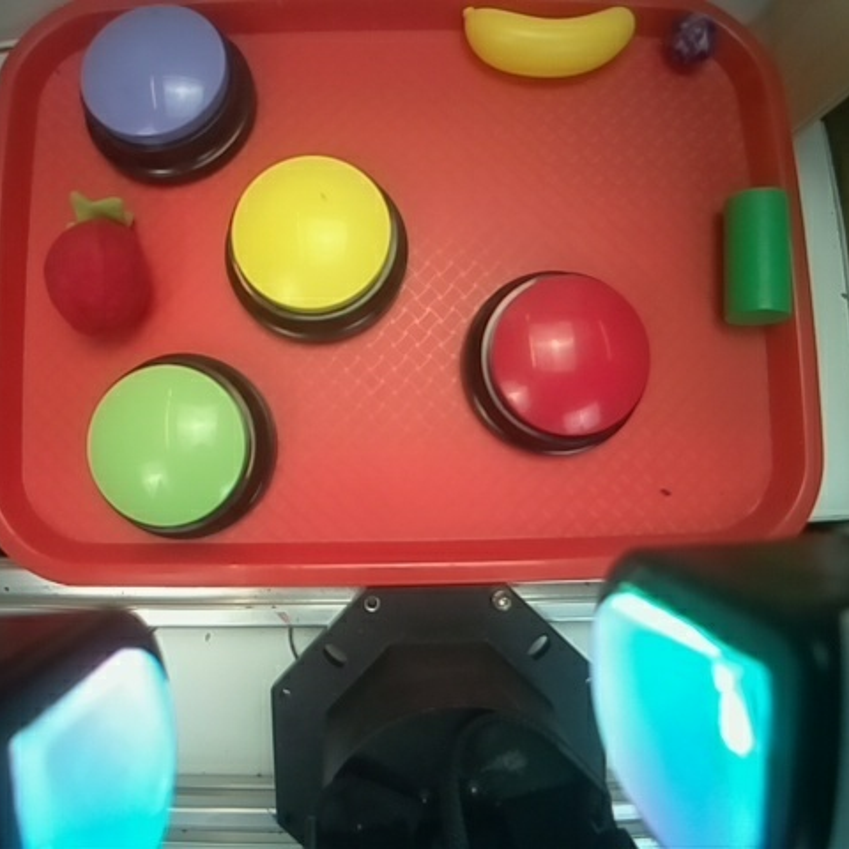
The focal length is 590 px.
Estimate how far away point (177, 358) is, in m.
0.27
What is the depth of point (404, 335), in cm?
28.5
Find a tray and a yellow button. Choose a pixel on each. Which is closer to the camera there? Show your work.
Tray: pixel (604, 172), depth ≈ 29.3 cm
Yellow button: pixel (313, 229), depth ≈ 24.9 cm
Depths: 24.9 < 29.3
Answer: yellow button
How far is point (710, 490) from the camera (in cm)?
28.5
